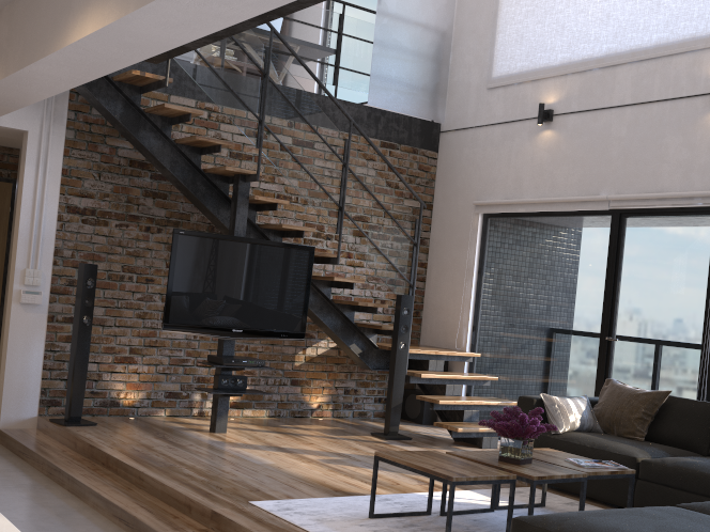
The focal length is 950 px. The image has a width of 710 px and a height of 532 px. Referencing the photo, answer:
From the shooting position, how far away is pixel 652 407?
20.8 ft

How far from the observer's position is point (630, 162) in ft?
24.5

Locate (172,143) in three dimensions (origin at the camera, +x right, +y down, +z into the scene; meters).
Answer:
(-1.40, -0.94, 7.34)

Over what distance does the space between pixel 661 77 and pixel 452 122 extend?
246 cm

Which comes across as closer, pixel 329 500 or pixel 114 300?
pixel 329 500

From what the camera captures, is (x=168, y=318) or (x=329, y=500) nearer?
(x=329, y=500)

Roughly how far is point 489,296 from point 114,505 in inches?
178

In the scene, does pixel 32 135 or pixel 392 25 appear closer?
pixel 32 135

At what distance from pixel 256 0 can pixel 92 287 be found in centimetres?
403

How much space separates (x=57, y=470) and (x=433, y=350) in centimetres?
354

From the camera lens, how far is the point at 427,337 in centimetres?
931

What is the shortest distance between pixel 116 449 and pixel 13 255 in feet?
6.38

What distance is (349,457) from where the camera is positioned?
6.72 m

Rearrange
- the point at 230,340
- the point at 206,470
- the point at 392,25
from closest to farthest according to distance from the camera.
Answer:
the point at 206,470 → the point at 230,340 → the point at 392,25

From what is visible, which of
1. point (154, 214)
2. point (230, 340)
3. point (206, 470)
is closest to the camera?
point (206, 470)

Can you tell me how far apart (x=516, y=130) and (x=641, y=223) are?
1.65m

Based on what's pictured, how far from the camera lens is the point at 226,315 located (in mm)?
7144

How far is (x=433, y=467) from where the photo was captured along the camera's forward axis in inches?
180

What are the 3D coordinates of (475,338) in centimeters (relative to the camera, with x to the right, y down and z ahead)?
(112, 67, 881)

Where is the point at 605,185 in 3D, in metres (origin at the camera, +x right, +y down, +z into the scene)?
(2.02, -0.65, 7.64)

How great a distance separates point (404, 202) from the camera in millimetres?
9240

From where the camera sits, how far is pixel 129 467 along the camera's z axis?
5.72 metres

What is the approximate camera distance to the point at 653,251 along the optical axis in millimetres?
7280
